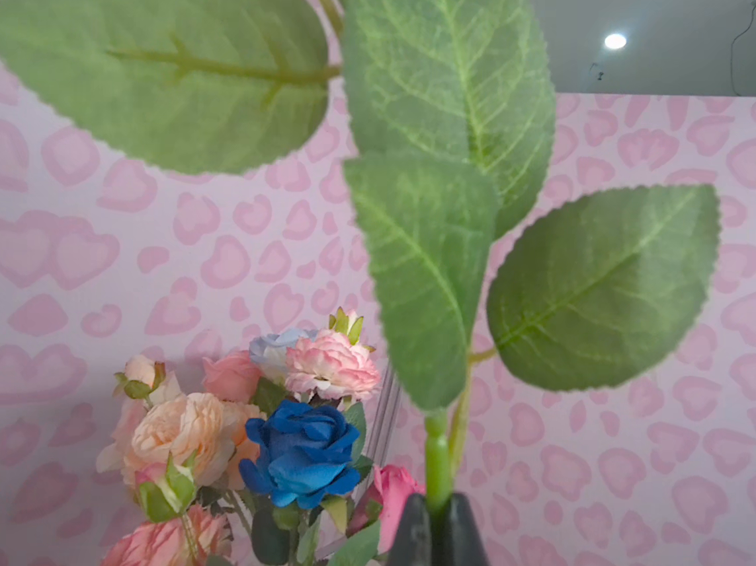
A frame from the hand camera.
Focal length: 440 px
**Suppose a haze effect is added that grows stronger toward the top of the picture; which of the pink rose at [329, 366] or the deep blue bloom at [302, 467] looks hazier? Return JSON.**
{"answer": "the pink rose"}

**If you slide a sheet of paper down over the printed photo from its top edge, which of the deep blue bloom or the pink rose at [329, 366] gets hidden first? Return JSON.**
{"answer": "the pink rose"}

